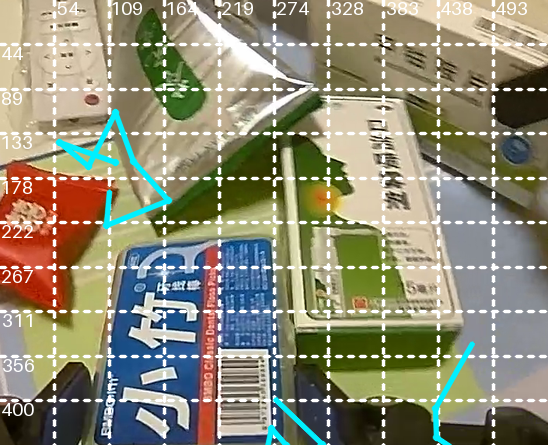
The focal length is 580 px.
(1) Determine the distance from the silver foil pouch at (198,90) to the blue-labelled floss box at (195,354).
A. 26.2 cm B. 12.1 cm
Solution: B
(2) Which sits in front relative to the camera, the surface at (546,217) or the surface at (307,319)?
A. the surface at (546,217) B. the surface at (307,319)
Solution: B
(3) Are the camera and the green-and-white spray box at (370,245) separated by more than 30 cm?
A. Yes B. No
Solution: B
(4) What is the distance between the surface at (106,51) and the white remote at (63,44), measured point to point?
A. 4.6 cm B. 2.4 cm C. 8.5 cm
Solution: B
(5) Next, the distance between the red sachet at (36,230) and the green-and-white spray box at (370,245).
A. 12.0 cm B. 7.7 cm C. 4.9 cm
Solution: A
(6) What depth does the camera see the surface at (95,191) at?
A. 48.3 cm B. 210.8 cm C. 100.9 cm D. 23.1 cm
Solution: D
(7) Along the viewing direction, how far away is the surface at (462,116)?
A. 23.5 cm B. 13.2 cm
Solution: A
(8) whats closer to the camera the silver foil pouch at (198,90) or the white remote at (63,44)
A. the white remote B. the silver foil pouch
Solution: B
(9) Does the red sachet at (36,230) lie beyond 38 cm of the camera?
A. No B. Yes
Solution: A
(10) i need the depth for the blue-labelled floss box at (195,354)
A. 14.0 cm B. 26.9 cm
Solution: A
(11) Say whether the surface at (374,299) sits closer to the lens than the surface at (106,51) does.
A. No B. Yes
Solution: B
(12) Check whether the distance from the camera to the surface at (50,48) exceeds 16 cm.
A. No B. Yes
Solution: B
